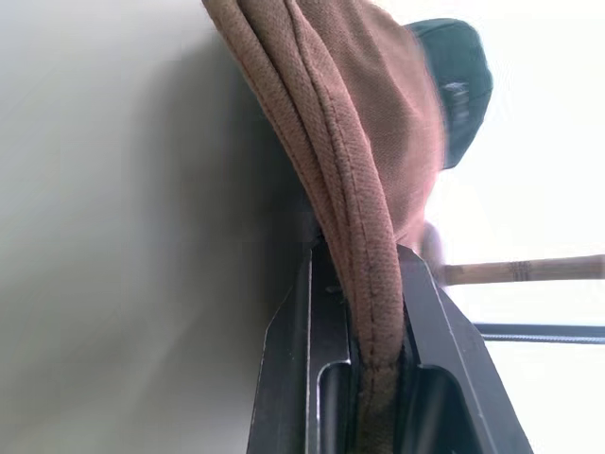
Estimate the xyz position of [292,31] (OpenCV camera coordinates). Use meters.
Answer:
(-0.001, -0.035, 0.067)

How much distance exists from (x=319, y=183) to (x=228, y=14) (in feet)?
0.117

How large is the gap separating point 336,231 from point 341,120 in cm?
1.9

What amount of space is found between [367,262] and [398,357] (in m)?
0.016

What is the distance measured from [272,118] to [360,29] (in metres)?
0.068

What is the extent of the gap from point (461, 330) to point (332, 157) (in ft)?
0.117

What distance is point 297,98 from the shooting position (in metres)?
0.064

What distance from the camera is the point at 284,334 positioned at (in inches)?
2.41

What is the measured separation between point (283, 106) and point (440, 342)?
0.154 ft

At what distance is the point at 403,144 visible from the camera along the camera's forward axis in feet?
0.364

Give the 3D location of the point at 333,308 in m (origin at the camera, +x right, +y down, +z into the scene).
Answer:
(0.006, 0.014, 0.064)

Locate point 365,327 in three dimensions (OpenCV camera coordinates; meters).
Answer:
(0.011, 0.016, 0.060)

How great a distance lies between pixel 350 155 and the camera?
6.2 cm

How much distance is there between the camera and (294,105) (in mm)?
65

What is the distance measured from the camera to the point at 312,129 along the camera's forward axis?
63 mm

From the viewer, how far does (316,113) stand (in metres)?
0.063

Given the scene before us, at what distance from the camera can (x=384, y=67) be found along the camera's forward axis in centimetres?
11.7

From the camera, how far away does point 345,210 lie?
0.204ft
